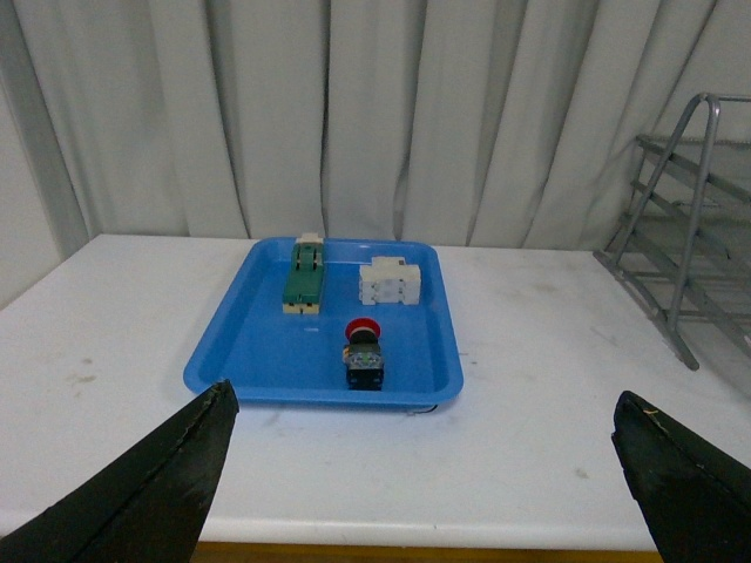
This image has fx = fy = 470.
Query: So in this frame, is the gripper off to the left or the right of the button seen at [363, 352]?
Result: Right
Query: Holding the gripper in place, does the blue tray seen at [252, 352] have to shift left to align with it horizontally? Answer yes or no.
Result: No
